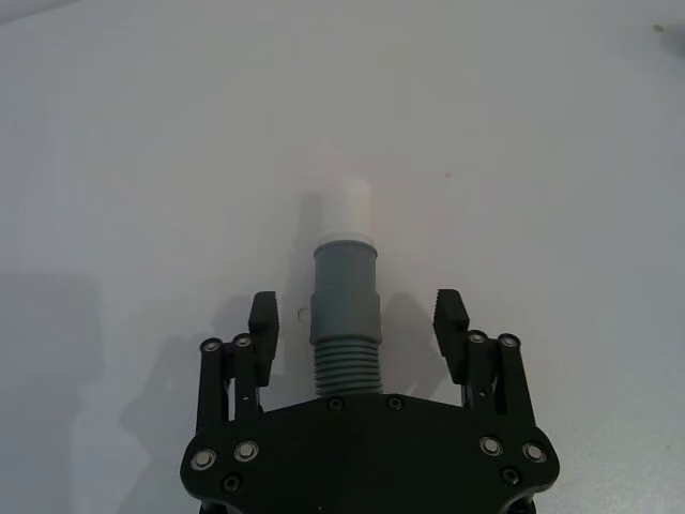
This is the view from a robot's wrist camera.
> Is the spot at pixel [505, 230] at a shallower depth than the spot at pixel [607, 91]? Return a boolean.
True
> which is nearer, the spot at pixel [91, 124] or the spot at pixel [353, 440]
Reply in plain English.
The spot at pixel [353, 440] is nearer the lens.
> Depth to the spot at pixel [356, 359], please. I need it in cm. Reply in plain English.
The spot at pixel [356, 359] sits about 15.4 cm away.
